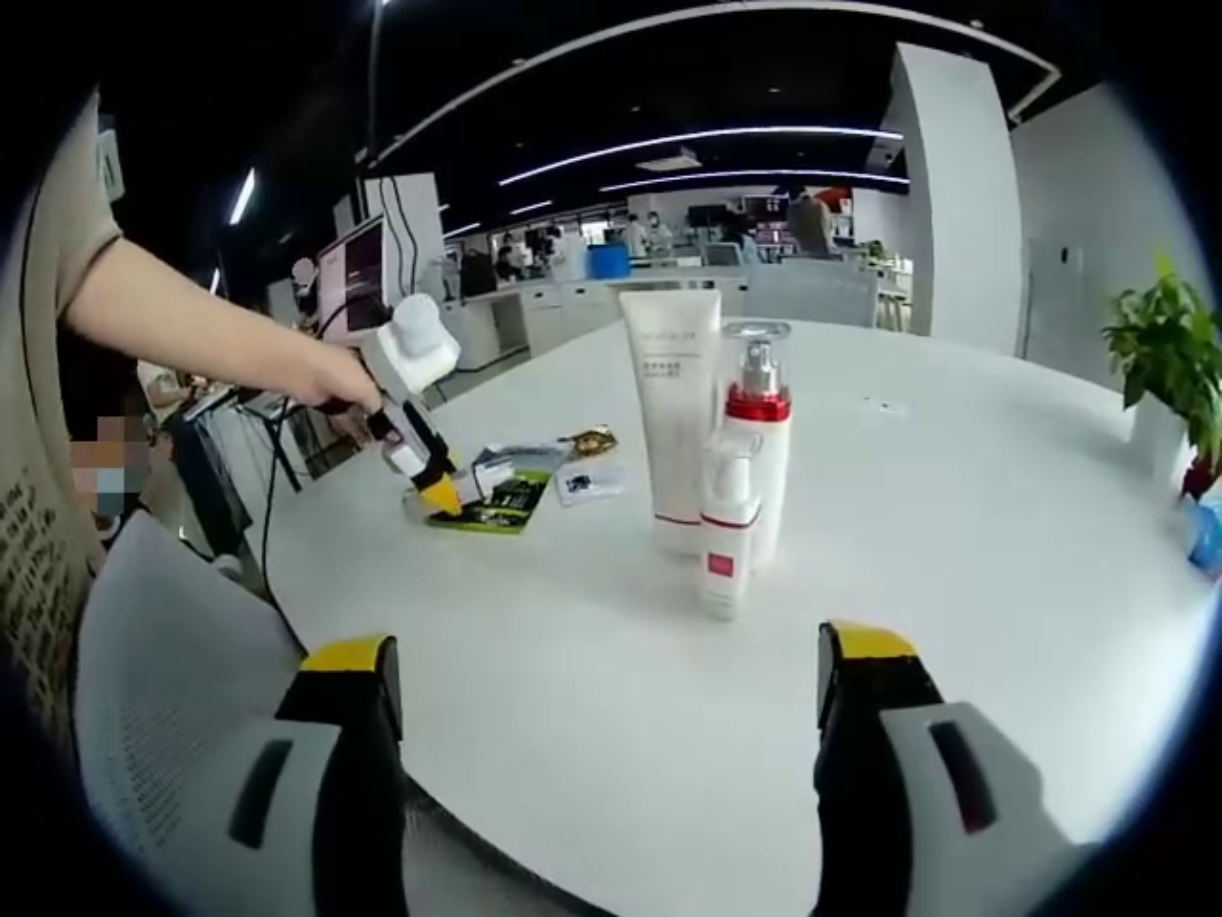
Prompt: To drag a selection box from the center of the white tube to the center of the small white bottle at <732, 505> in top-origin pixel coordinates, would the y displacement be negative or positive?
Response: positive

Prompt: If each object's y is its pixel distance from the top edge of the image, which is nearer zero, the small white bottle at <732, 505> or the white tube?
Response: the white tube

